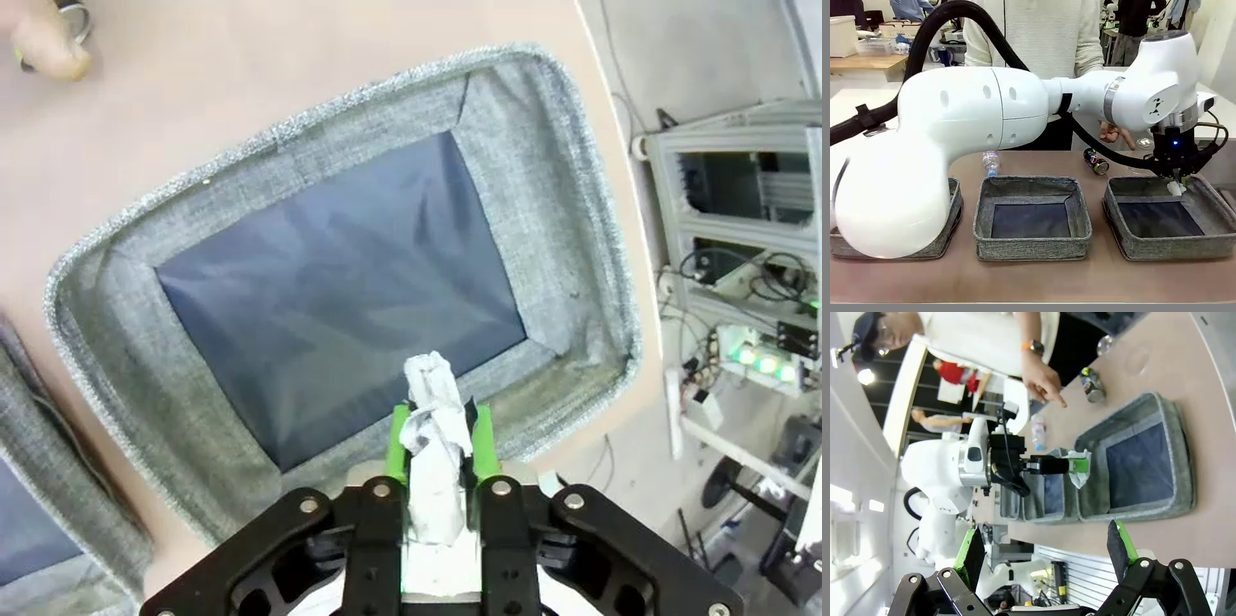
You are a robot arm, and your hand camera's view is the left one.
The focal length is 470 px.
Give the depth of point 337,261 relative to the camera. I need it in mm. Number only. 280
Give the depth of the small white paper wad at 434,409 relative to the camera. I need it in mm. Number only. 138
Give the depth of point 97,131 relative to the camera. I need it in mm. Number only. 218
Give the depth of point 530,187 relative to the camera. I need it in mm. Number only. 293
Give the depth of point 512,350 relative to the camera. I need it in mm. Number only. 334
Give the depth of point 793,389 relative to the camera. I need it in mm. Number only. 1411
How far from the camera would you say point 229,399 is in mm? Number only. 278
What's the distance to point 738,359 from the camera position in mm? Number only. 1705
